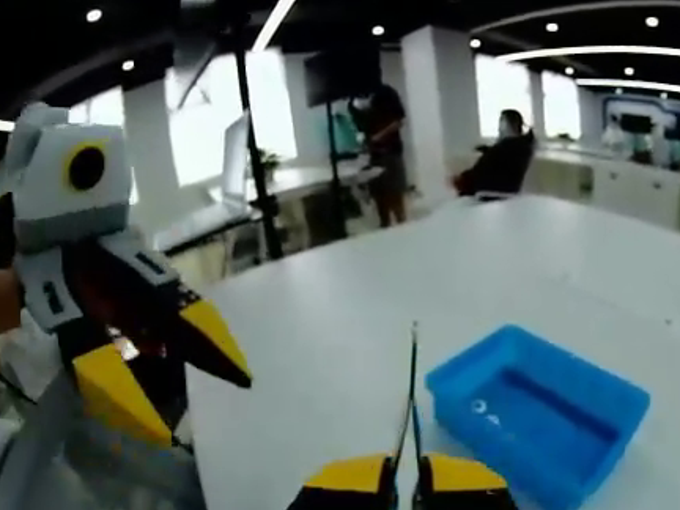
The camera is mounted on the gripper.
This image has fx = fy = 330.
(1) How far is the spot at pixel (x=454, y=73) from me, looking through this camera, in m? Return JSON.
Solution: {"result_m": 3.58}
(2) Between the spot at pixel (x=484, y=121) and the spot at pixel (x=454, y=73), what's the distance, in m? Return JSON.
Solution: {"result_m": 1.14}
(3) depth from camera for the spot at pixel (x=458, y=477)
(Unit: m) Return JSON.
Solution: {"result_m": 0.08}
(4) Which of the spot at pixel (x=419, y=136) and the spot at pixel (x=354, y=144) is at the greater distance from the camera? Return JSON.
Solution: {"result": "spot at pixel (x=419, y=136)"}
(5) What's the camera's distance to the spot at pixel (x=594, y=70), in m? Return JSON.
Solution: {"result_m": 3.92}
